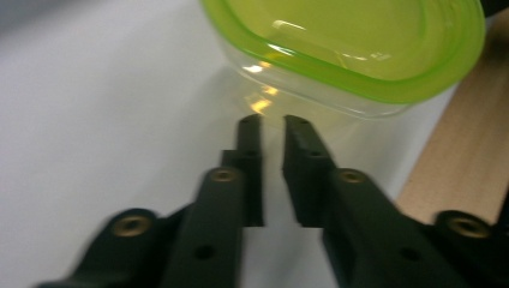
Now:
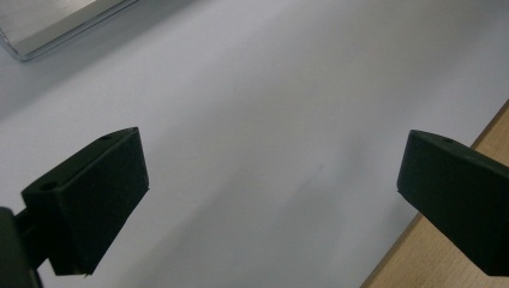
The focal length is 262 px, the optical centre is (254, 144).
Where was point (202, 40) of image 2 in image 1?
[44, 88]
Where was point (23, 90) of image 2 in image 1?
out of view
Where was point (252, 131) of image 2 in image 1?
hidden
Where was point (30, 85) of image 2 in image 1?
out of view
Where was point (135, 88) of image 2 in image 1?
out of view
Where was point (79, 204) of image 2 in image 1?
on the gripper
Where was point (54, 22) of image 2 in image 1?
out of view
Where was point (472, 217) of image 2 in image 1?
on the gripper
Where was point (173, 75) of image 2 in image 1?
out of view
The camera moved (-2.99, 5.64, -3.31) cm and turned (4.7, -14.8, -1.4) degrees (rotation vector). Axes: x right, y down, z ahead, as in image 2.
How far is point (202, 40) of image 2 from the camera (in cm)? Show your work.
Same point in image 1: (44, 88)
Lens distortion: small
Without the rotation = (44, 88) rotated by (-4.7, 14.8, 1.4) degrees = (141, 113)
Shift in y = 113 - 40 = 73 px
Pixels from centre = 113 - 144 = -31 px
Depth = (focal length * move down - pixels from centre * move ahead) / shift = (262 * 5.64 - (-31) * (-3.31)) / 73 = (1477.68 - 102.61) / 73 = 1375.07 / 73 = 18.8 cm
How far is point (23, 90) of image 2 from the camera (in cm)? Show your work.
Same point in image 1: out of view, so can't triangulate
Estimated depth ~ 17.6 cm
